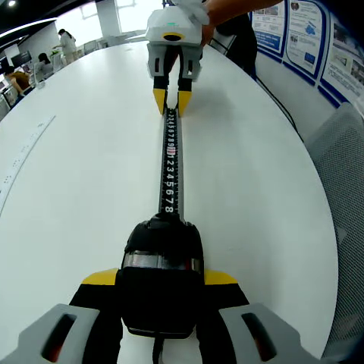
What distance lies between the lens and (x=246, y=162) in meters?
0.215

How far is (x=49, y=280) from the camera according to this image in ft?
0.363

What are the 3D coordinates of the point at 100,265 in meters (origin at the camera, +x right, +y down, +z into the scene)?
(-0.082, 0.084, 0.132)

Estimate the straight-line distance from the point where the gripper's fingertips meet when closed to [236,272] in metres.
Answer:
0.073

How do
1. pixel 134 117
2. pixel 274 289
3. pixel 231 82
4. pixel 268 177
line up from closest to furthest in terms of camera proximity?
pixel 274 289 → pixel 268 177 → pixel 134 117 → pixel 231 82

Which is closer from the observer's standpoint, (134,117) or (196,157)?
(196,157)

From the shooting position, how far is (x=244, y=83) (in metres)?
0.407

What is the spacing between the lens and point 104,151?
0.712ft

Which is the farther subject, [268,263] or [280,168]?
[280,168]

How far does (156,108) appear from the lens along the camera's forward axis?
0.932ft

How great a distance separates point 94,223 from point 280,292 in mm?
226

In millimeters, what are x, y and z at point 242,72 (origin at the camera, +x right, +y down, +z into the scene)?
(246, -425, 485)

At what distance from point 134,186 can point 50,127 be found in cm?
29.5

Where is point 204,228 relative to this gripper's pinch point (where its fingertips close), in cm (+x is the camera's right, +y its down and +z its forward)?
(3.1, -1.8, 5.1)

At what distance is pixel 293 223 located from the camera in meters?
0.167

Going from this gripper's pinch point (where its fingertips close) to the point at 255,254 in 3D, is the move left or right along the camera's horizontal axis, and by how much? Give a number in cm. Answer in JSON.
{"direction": "right", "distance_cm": 8.7}

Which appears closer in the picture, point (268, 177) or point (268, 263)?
point (268, 263)

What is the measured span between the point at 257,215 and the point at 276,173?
0.082 meters

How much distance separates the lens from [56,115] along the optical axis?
0.295m

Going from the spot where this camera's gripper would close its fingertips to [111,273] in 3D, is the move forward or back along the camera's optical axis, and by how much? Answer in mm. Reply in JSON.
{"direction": "back", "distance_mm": 27}

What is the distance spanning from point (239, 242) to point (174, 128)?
0.587 ft

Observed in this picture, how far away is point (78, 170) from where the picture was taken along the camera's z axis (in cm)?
19.7

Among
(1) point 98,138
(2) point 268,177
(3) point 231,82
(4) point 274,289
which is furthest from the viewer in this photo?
(3) point 231,82

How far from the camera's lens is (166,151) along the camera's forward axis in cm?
20.6

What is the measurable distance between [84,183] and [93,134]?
0.105 meters

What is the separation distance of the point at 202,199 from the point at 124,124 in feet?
0.604

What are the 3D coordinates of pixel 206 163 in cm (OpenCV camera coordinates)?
(3.2, -2.5, 21.0)
